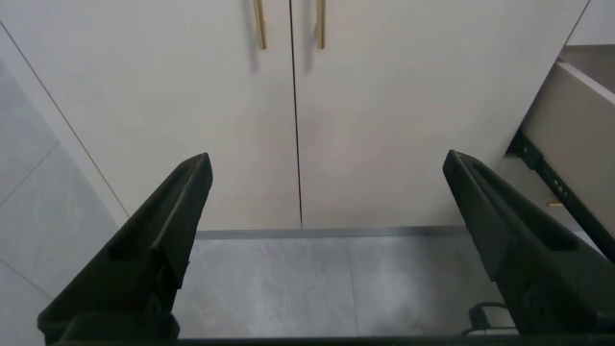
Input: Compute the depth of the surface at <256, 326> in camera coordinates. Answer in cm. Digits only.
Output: 70.1
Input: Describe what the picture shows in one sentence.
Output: Two black gripper fingers frame a pair of closed white cabinet doors with gold-coloured handles above a grey tiled floor, with an open drawer on the right.
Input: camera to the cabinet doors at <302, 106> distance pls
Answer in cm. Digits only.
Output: 52.8
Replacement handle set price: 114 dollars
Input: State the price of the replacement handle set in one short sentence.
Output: The replacement handle set costs 114 dollars.
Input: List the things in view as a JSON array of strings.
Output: ["white cabinet doors", "gold-coloured handles", "open drawer", "grey tiled floor", "black gripper fingers"]
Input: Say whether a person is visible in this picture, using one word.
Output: No
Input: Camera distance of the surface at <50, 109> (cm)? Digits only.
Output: 50.7
